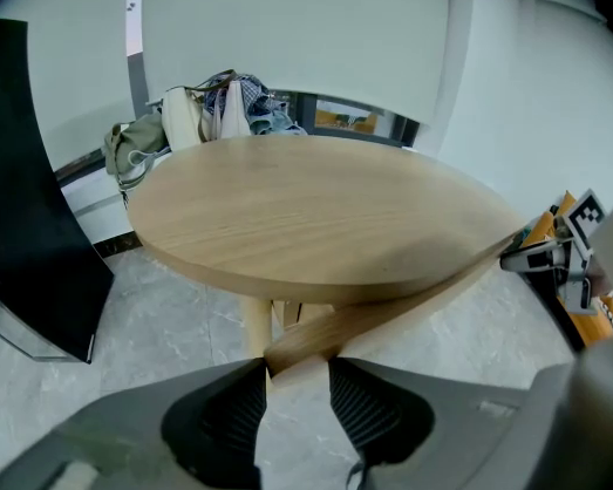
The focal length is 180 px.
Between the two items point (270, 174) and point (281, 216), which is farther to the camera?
point (270, 174)

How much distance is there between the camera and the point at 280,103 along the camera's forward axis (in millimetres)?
781

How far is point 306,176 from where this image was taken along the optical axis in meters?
0.164

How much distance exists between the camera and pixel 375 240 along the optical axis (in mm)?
91

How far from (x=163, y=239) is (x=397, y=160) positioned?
35.0 cm

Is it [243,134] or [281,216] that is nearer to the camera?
[281,216]

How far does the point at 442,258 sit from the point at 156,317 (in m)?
0.704

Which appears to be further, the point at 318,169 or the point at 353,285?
the point at 318,169

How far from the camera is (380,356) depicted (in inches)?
17.05

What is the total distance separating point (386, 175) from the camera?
0.201 meters

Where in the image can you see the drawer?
(382, 311)

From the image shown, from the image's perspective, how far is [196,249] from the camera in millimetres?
72

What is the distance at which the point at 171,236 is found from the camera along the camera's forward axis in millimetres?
78

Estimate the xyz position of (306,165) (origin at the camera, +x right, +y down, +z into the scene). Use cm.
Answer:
(0.1, -9.1, 19.6)

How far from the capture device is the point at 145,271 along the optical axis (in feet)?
1.866

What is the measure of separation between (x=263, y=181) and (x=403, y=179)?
6.84 inches

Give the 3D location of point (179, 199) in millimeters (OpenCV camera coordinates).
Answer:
(-94, -37, 114)

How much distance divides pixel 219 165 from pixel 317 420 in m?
0.529
